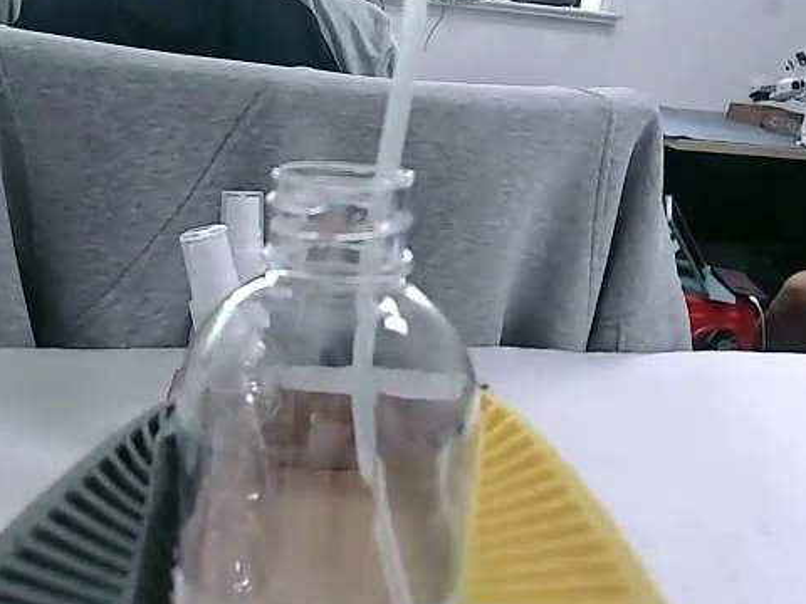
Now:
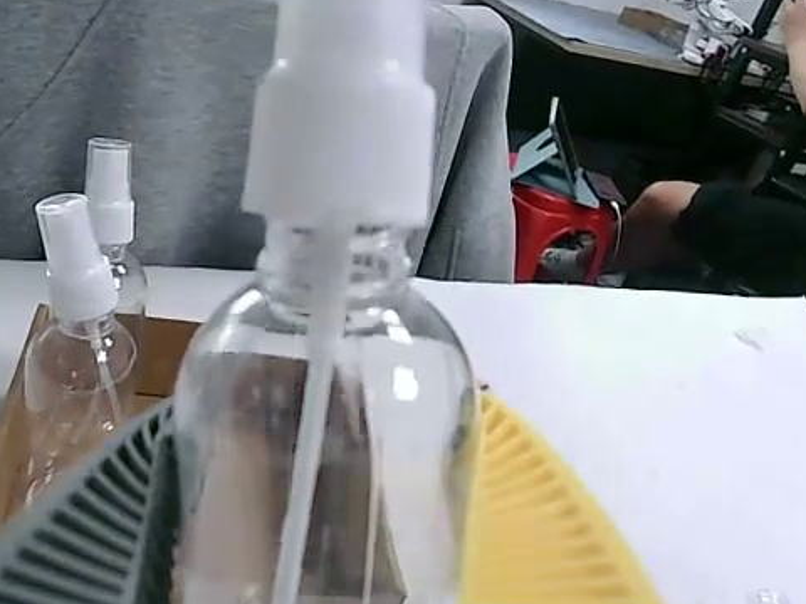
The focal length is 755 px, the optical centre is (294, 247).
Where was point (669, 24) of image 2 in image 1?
[779, 114]
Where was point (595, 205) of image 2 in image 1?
[731, 301]
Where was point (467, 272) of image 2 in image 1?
[610, 342]
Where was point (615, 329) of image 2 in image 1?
[789, 392]
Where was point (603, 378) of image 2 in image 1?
[787, 440]
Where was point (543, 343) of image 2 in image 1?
[709, 407]
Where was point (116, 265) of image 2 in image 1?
hidden
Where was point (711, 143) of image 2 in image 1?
out of view
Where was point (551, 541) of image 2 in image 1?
on the gripper
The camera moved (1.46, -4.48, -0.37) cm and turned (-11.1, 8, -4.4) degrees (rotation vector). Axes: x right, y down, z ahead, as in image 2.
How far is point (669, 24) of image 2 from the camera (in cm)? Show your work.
In image 1: (779, 114)
Lens distortion: small
With the camera's turn undone = (779, 114) rotated by (11.1, -8, 4.4) degrees = (674, 6)
Disparity in y = 6 - 24 = -18 px
Pixels from centre = 6 - 247 = -241 px
Depth = (focal length * move down - pixels from centre * move ahead) / disparity = (755 * (-4.48) - (-241) * (-0.37)) / (-18) = (-3382.4 - 89.17) / (-18) = -3471.57 / (-18) = 192.9 cm
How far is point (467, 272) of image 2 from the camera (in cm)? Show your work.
In image 1: (610, 342)
Lens distortion: small
With the camera's turn undone = (610, 342) rotated by (11.1, -8, 4.4) degrees = (488, 213)
Disparity in y = 213 - 272 = -59 px
Pixels from centre = 213 - 247 = -34 px
Depth = (focal length * move down - pixels from centre * move ahead) / disparity = (755 * (-4.48) - (-34) * (-0.37)) / (-59) = (-3382.4 - 12.58) / (-59) = -3394.98 / (-59) = 57.5 cm
